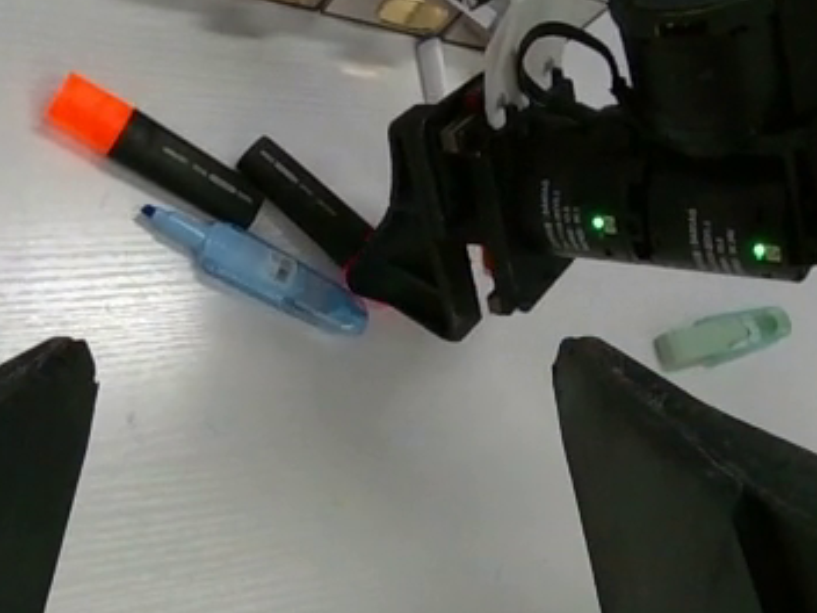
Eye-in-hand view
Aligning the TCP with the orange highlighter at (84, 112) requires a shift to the left.
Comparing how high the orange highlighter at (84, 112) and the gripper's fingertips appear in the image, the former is higher.
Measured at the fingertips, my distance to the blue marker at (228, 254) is 26.9 cm.
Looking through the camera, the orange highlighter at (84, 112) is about 40.2 cm away.
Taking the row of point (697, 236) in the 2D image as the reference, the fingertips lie below it.
